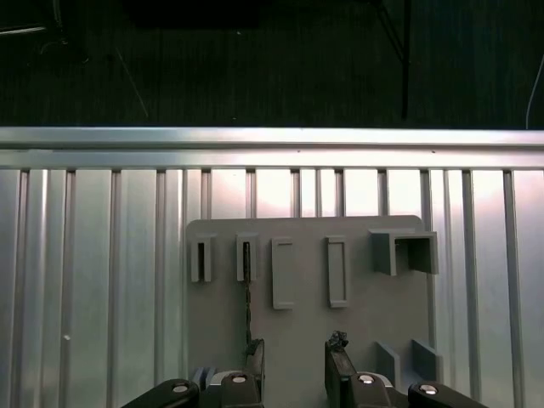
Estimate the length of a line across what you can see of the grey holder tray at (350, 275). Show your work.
Actual span: about 20.9 cm
Edges: (188, 315), (429, 310)
Span in pixels = sqrt((429 - 188)^2 + (315 - 310)^2) = 241 px
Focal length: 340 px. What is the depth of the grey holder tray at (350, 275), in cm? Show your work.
Depth = focal length * actual span / span in pixels = 340 * 20.9 / 241 = 29.5 cm
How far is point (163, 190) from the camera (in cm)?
29.8
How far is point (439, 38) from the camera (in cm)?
117.4
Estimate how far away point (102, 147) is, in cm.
29.8
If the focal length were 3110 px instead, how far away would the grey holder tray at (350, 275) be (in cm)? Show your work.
Depth = focal length * actual span / span in pixels = 3110 * 20.9 / 241 = 269.7 cm
